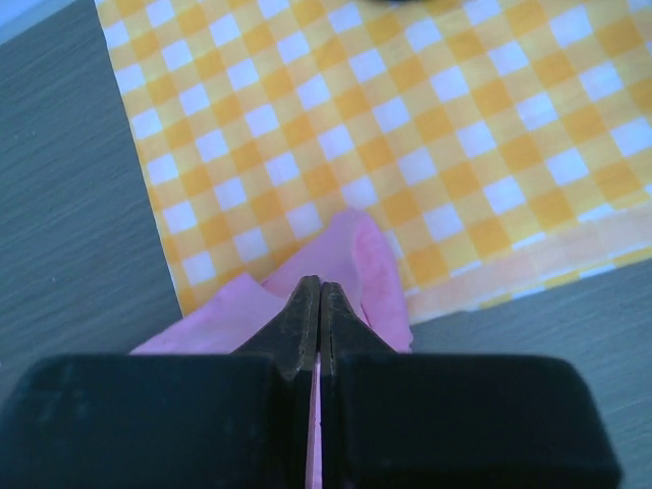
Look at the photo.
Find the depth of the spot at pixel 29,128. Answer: 41.0 centimeters.
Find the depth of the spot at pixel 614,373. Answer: 29.5 centimeters.
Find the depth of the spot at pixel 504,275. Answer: 30.9 centimeters.
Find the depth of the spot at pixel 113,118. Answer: 39.2 centimeters.
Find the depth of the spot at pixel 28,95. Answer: 41.4 centimeters.
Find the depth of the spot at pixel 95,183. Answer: 39.0 centimeters.
